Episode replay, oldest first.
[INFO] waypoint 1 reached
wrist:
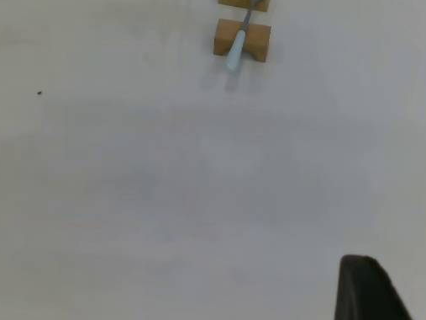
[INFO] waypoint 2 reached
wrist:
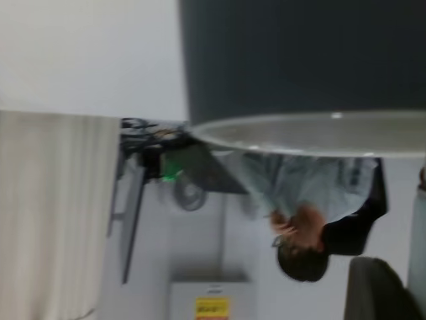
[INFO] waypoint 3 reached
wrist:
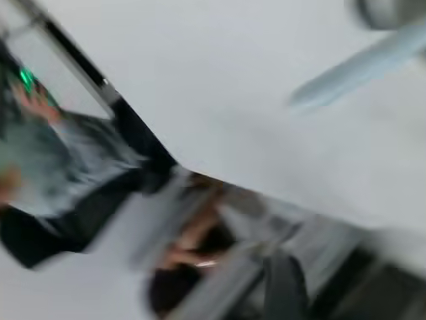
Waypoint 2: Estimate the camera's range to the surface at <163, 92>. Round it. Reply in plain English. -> About 50cm.
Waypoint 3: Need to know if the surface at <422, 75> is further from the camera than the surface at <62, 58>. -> no
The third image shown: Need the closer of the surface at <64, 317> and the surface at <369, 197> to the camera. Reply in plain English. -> It looks like the surface at <369, 197> is nearer.
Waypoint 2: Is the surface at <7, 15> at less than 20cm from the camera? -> no
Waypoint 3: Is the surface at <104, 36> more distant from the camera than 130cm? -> no
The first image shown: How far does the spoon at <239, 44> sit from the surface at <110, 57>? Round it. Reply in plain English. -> Approximately 15cm.
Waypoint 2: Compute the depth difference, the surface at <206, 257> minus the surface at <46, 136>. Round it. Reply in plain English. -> 284cm.
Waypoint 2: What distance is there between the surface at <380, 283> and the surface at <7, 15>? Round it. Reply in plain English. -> Straight line: 26cm.
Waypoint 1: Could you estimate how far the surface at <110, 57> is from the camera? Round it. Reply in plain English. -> Close to 60cm.
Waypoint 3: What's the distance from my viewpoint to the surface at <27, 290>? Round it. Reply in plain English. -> Close to 203cm.
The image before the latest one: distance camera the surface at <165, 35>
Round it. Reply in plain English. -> Its depth is about 32cm.
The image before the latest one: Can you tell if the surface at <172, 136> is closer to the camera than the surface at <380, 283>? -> no
